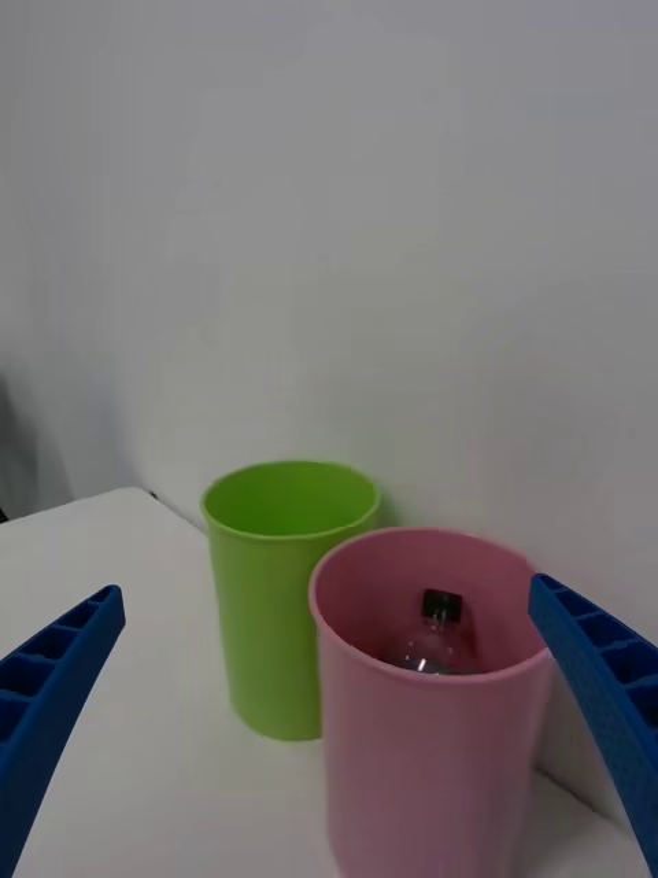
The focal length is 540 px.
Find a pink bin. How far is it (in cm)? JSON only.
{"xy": [425, 741], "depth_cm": 29.9}
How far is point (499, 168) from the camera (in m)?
0.375
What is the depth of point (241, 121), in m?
0.569
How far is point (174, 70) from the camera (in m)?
0.635
